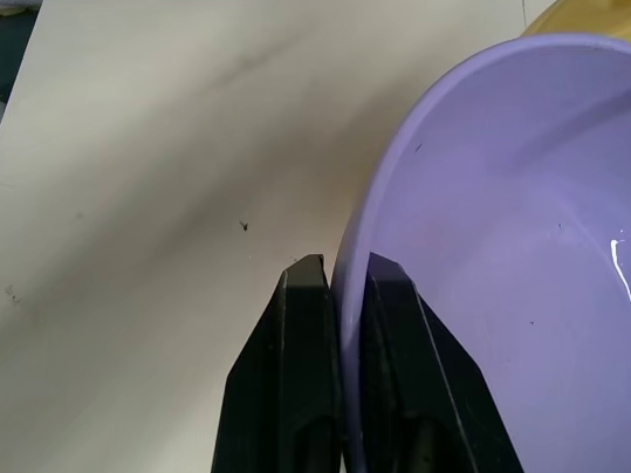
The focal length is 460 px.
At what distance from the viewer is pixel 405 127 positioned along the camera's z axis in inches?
3.21

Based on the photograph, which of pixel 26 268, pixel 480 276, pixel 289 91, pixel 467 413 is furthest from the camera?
pixel 289 91

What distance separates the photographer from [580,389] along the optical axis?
0.14 metres

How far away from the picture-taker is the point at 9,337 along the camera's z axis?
0.21 m

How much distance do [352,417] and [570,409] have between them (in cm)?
9.9

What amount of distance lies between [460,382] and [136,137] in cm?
23.9

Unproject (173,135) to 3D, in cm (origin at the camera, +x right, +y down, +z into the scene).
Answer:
(-8.0, -5.8, 26.1)

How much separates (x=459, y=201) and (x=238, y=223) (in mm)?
151

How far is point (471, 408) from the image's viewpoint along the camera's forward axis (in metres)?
0.06

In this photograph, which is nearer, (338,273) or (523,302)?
(338,273)

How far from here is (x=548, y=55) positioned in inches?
3.98

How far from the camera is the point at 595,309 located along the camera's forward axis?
0.14m

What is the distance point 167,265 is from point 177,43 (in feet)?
0.46

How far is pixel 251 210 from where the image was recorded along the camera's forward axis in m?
0.26

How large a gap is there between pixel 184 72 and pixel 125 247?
0.370 feet

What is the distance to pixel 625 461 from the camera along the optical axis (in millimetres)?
140

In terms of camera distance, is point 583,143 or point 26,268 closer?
point 583,143

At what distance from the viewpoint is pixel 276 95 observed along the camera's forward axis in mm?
284

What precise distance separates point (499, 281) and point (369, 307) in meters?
0.07

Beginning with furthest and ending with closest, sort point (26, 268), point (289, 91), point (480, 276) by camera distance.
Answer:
point (289, 91)
point (26, 268)
point (480, 276)

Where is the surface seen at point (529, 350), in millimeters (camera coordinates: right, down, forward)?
(62, 33, 132)

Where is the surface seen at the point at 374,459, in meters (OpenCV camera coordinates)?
(0.008, 0.032, 0.066)

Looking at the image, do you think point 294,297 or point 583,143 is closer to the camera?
point 294,297
